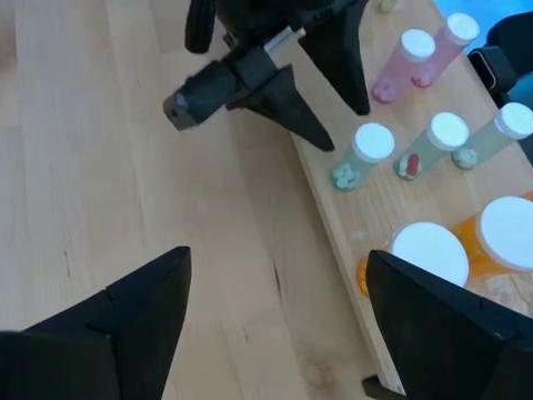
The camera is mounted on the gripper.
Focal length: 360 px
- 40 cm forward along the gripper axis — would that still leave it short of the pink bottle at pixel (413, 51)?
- No
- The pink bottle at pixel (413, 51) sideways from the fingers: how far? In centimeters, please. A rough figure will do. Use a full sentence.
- The lateral shift required before the jaws line up with the pink bottle at pixel (413, 51) is 11 cm right.
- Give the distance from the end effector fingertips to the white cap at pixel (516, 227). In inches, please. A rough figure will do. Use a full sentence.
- From the fingertips, the distance to the white cap at pixel (516, 227) comes to 7 in.
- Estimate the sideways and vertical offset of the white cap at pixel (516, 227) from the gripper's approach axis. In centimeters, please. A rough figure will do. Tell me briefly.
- Go 15 cm right and 3 cm down.
